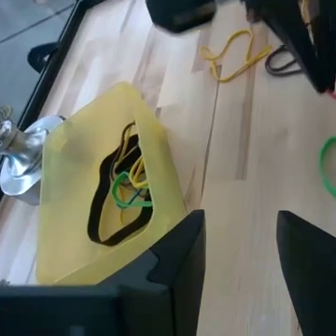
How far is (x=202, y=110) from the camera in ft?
1.113

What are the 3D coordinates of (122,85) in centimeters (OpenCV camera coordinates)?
(-4.7, -8.8, 33.4)

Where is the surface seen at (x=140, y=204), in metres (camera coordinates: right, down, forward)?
(-0.026, 0.035, 0.304)

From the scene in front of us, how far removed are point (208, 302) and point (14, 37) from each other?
14.070ft

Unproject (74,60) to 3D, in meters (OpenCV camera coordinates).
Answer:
(-0.172, -0.201, 0.596)

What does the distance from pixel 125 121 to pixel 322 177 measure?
9.14 inches

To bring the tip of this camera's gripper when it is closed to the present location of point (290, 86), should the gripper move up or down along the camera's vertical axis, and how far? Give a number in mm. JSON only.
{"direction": "up", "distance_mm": 100}

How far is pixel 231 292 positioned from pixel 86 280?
0.116 metres

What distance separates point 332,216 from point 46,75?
1.823 ft

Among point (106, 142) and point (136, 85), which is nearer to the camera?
point (106, 142)

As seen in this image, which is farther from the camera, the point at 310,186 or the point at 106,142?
the point at 106,142

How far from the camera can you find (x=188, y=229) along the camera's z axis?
0.287 feet

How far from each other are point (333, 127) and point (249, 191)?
0.091 meters

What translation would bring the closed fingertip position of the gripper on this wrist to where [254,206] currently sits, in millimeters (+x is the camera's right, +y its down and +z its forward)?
(48, 13, 144)

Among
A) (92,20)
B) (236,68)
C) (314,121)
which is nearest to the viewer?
(314,121)

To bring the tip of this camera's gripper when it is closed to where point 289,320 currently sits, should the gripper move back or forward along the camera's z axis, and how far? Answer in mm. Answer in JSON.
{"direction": "forward", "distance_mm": 91}

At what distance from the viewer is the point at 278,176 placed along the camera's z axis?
25.0 cm

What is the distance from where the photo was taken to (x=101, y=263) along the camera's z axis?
24.2cm

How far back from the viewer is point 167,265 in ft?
0.219

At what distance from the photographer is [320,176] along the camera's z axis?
0.749 feet

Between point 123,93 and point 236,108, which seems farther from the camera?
point 123,93

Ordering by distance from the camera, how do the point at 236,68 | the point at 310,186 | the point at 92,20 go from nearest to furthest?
the point at 310,186 < the point at 236,68 < the point at 92,20

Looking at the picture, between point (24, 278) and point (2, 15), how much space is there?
16.589 feet

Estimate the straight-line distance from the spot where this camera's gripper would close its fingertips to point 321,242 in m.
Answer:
0.035

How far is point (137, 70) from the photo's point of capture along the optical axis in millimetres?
455

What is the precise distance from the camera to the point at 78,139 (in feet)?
1.248

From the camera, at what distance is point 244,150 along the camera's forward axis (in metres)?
0.283
